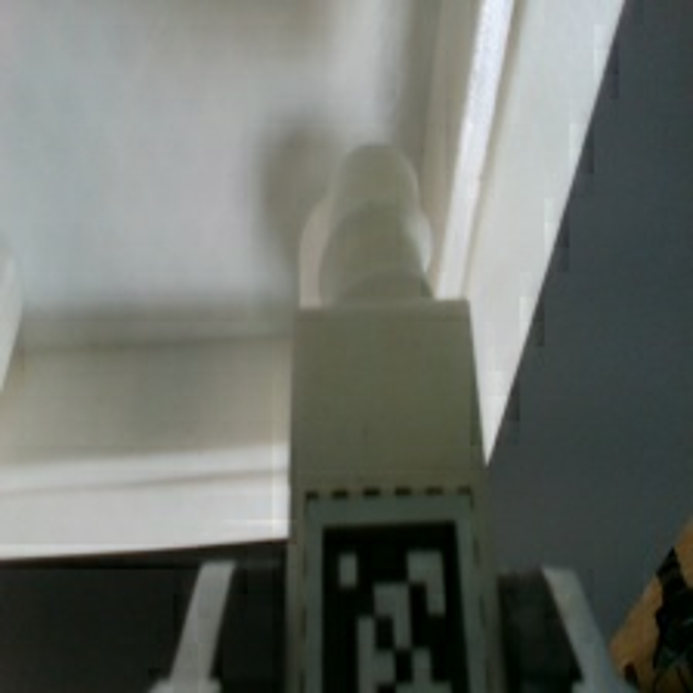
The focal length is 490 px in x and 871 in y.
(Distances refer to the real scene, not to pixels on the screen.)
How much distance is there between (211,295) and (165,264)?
0.01 metres

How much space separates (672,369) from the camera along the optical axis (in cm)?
20.1

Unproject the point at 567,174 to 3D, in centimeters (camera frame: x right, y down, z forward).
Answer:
(5.2, -2.2, 11.7)

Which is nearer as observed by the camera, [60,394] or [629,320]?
[60,394]

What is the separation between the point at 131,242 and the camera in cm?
14.1

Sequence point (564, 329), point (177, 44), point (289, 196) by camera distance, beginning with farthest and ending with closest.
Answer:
1. point (564, 329)
2. point (289, 196)
3. point (177, 44)

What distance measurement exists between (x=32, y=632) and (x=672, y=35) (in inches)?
11.28

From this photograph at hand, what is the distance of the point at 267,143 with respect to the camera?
0.436ft

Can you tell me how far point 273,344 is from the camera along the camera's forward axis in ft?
0.51

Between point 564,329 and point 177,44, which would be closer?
point 177,44

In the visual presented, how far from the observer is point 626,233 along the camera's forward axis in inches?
6.56

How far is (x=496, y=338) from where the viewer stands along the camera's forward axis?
139 millimetres

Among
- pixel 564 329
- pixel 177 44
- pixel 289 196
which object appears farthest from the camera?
pixel 564 329

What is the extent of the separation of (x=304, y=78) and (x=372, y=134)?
21mm

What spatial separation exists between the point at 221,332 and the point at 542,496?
15.7 cm

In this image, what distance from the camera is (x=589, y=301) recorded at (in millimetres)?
179

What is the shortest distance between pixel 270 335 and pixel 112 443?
4.9cm

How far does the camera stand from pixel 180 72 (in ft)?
0.40

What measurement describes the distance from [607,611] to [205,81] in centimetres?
28.7

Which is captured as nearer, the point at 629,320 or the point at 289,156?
the point at 289,156

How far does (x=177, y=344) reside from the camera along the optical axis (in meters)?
0.15

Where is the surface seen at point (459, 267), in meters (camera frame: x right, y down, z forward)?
(0.028, -0.011, 0.126)

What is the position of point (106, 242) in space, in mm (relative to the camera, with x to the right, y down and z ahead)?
(-70, -16, 140)
